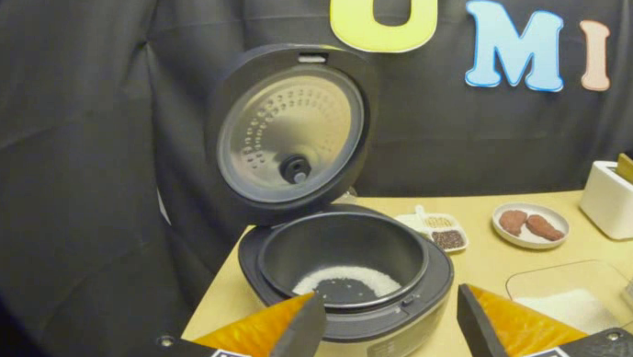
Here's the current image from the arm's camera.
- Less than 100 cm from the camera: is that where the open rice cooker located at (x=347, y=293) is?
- Yes
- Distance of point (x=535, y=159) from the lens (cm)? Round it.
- 74 cm
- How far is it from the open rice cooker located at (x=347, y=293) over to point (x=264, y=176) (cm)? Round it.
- 23 cm
